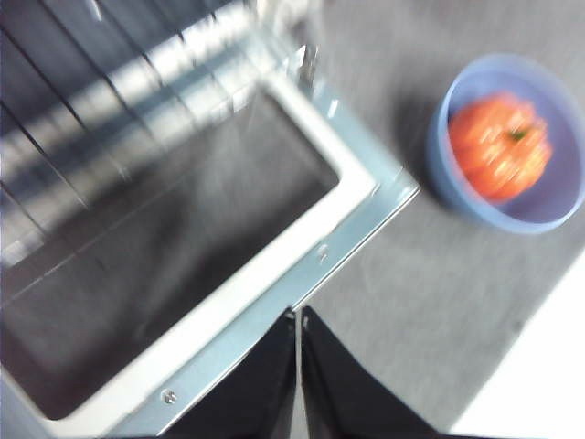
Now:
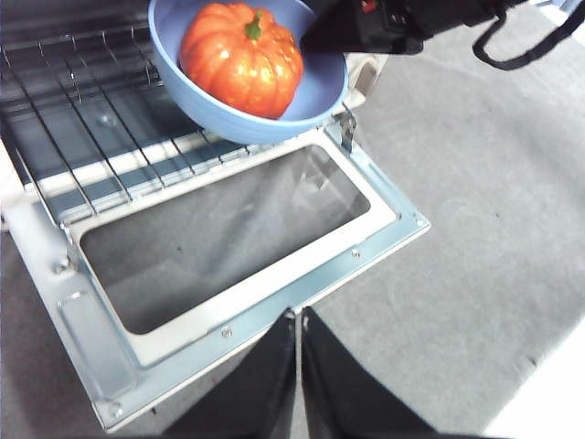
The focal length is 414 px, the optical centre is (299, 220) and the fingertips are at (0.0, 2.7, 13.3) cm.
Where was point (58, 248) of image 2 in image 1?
out of view
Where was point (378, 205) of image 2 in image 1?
[354, 170]
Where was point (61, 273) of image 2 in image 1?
out of view
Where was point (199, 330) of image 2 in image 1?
[136, 397]
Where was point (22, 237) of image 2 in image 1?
out of view
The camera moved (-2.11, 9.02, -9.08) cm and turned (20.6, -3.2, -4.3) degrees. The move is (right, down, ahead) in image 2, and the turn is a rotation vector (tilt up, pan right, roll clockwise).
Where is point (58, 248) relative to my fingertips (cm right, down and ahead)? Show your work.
Match in image 1: out of view, so can't triangulate
Depth by eye: about 28.3 cm
Right of the camera = (x - centre x) * depth / focal length = (58 - 299) * 28.3 / 414 = -16.5 cm
Down from the camera = (y - centre y) * depth / focal length = (248 - 220) * 28.3 / 414 = 1.9 cm
From the fingertips = (right, down, depth) - fingertips = (-16.5, 1.9, 28.3) - (0.0, 2.7, 13.3) = (-16.5, -0.8, 15.0) cm
Would closing now pinch that exact spot? no
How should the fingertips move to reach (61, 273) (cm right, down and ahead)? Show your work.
Match in image 1: out of view, so can't triangulate
Depth by eye: about 27.3 cm
Right of the camera: about -15.5 cm
Down from the camera: about 3.5 cm
From the fingertips = (right, down, depth) - fingertips = (-15.5, 3.5, 27.3) - (0.0, 2.7, 13.3) = (-15.5, 0.8, 14.0) cm
Would closing now pinch that exact spot? no
